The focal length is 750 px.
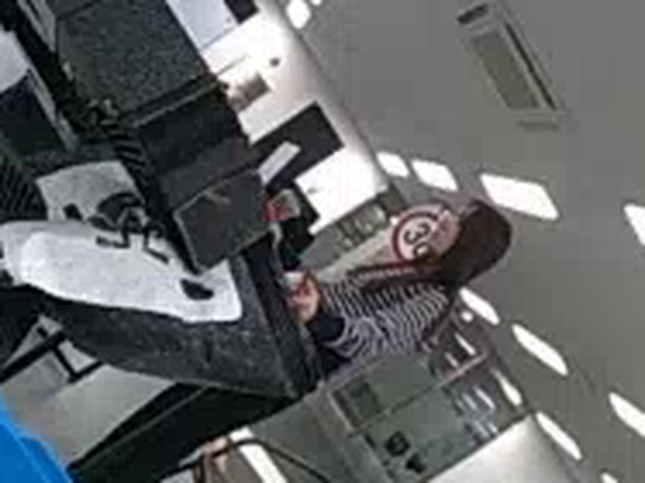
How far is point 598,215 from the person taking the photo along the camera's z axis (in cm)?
449.1

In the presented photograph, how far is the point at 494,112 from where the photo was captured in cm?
488.3

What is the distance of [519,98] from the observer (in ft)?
14.838

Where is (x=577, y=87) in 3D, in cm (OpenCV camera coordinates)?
(129.7, -78.7, 391.5)

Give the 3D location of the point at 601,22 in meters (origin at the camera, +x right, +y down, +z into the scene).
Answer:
(1.253, -0.991, 3.455)

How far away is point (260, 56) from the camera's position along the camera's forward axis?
7419 mm

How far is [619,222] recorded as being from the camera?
4.330 meters

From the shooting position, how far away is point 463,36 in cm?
467.8

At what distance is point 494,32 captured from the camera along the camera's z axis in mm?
4302

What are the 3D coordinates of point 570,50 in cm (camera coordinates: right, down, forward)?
(122.4, -95.2, 379.3)

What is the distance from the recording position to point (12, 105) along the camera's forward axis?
1371 mm

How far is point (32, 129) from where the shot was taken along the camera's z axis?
1.353 meters
